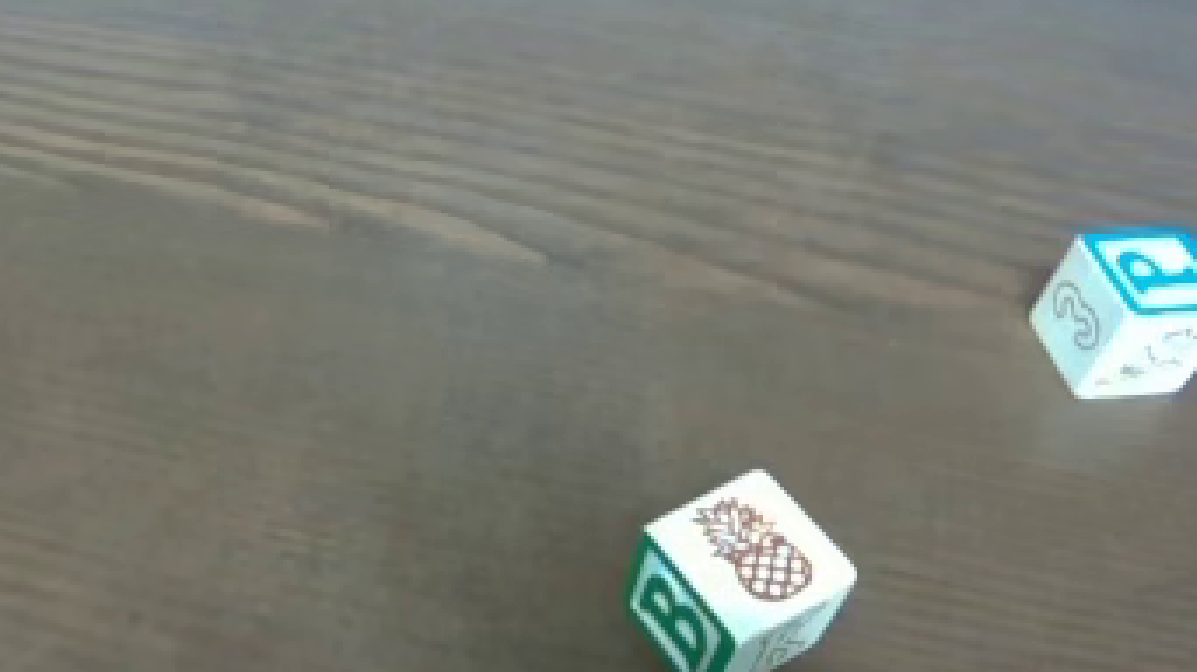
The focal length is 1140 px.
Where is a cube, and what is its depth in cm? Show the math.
Position in the image: (740, 579)
Opposite edges: (657, 641), (812, 522)
Size in the image = √((812 - 657)² + (641 - 522)²) = 195 px
Real size ≈ 3.9 cm
Depth = focal length × real size / size in the image = 1140 × 3.9 / 195 = 22.8 cm
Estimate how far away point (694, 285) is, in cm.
30.7
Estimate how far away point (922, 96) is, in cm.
36.9
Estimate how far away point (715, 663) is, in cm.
21.6
